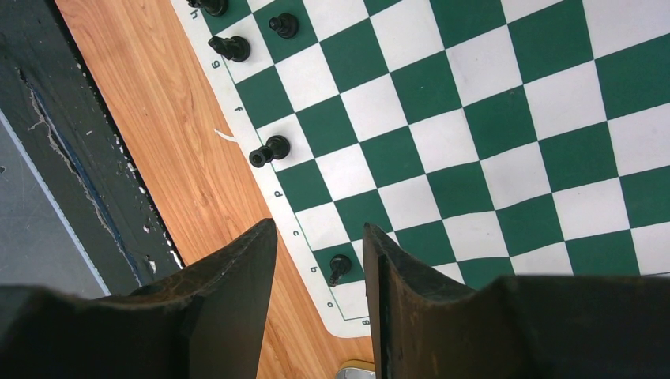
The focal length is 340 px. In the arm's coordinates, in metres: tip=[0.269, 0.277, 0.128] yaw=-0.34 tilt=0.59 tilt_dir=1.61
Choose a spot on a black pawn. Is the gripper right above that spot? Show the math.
Black pawn: pixel (275, 150)
Going straight down, the gripper lands at: (360, 163)
Offset right in the image ≈ -0.062 m
Offset up in the image ≈ 0.009 m
Image right, in the arm's axes = (cos(yaw), sin(yaw)) = (cos(-0.34), sin(-0.34)) = (0.943, -0.333)
Image up, in the arm's axes = (-sin(yaw), cos(yaw)) = (0.333, 0.943)
Move = offset right · image right + offset up · image up = -0.062 · (0.943, -0.333) + 0.009 · (0.333, 0.943) = (-0.055, 0.029) m
New position = tip + move = (0.269, 0.277) + (-0.055, 0.029) = (0.214, 0.306) m
Length of the move = √((-0.055)² + 0.029²) = 0.062 m
Lined up (within 0.02 m)? 0.062 ≥ 0.02, so no
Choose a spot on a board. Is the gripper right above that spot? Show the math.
Board: pixel (468, 114)
Going straight down, the gripper lands at: (360, 163)
Offset right in the image ≈ 0.071 m
Offset up in the image ≈ 0.038 m
Image right, in the arm's axes = (cos(yaw), sin(yaw)) = (cos(-0.34), sin(-0.34)) = (0.943, -0.333)
Image up, in the arm's axes = (-sin(yaw), cos(yaw)) = (0.333, 0.943)
Move = offset right · image right + offset up · image up = 0.071 · (0.943, -0.333) + 0.038 · (0.333, 0.943) = (0.080, 0.012) m
New position = tip + move = (0.269, 0.277) + (0.080, 0.012) = (0.349, 0.289) m
Length of the move = √(0.080² + 0.012²) = 0.081 m
Lined up (within 0.02 m)? 0.081 ≥ 0.02, so no
